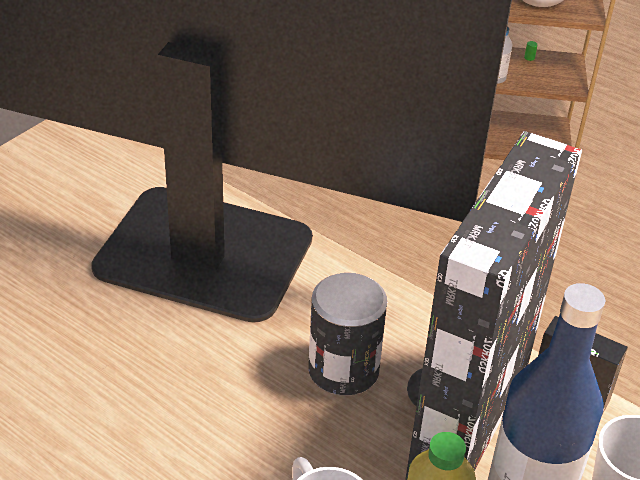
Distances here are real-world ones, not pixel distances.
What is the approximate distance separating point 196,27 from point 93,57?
13.3 cm

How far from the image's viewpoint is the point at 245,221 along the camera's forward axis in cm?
130.5

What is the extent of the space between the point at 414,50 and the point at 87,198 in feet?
1.679

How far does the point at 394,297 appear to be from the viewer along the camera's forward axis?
1.235 meters

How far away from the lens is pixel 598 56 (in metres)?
2.627

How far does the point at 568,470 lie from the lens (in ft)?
2.944

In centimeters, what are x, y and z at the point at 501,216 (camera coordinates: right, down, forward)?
(14.7, -1.9, 89.3)

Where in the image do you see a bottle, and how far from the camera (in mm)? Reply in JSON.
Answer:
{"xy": [554, 400], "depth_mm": 856}

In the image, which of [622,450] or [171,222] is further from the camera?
[171,222]

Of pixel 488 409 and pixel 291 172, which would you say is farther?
pixel 291 172

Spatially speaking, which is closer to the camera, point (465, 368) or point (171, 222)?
point (465, 368)

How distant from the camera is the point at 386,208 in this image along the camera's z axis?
2702mm

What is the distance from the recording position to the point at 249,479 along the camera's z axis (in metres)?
1.045

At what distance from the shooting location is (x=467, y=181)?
42.55 inches

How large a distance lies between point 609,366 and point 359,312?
24.7 centimetres

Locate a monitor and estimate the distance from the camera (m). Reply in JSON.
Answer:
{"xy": [262, 110], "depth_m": 1.108}

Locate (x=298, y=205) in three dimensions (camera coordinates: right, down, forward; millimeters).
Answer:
(-52, -84, 2697)

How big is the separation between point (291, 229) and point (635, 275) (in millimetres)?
1478

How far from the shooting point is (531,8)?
262.2cm
